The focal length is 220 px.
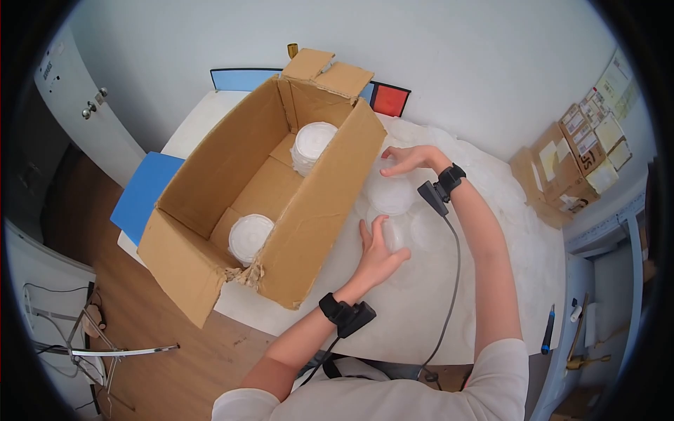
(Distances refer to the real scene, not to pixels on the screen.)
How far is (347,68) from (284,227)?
0.309 meters

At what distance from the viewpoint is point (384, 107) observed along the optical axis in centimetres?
55.2

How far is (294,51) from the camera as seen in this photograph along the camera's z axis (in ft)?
1.257

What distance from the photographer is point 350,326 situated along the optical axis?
319 mm

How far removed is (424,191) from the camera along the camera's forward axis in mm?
369

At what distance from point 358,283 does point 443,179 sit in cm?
22.3

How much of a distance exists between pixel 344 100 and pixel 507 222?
0.469 metres

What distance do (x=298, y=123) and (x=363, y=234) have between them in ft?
0.938

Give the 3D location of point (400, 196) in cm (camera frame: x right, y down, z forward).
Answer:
(12.9, -3.0, 40.9)

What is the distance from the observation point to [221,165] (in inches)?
13.44

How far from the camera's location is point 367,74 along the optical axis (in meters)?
0.331

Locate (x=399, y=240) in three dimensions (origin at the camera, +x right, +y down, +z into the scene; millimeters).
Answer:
(101, 43, 321)

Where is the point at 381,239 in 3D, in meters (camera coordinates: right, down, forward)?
(0.077, 0.045, 0.345)

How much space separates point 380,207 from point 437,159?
0.142 metres

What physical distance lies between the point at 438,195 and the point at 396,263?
15.3cm

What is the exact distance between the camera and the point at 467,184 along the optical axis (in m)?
0.302

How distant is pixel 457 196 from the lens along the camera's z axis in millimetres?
312

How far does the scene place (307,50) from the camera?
33.4 cm
